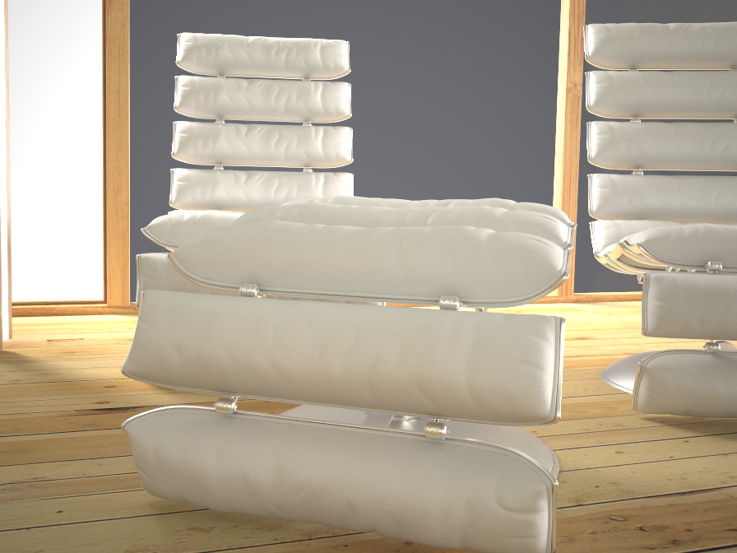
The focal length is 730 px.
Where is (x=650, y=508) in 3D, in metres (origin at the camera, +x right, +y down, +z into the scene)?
(0.40, 0.33, 1.06)

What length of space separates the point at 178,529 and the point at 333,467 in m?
0.23

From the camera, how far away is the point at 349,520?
2.93ft

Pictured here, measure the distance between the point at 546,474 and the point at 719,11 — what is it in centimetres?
326

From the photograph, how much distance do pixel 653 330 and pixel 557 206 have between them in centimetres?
186

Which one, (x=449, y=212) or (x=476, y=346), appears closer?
(x=476, y=346)

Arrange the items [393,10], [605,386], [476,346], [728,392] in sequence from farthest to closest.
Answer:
[393,10] > [605,386] > [728,392] > [476,346]

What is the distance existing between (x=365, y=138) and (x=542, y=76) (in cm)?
85

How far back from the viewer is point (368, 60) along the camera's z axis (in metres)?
2.87

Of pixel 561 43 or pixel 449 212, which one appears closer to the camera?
pixel 449 212

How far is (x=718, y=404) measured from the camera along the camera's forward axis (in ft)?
4.67

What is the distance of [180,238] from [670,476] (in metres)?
1.13

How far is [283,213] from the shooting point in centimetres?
119

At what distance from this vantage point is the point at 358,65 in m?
2.86

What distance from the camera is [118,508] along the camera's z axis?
1006mm

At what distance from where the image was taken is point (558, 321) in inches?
33.3

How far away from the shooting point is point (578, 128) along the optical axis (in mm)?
3179

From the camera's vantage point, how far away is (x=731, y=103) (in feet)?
6.66

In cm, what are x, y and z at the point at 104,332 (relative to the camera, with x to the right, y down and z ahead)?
(-84, 18, 230)

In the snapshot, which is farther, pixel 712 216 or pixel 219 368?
pixel 712 216

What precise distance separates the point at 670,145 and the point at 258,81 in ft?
4.09

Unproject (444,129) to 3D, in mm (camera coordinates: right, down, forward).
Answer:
(314, -607, 3003)

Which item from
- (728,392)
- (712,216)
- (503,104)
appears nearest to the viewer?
(728,392)
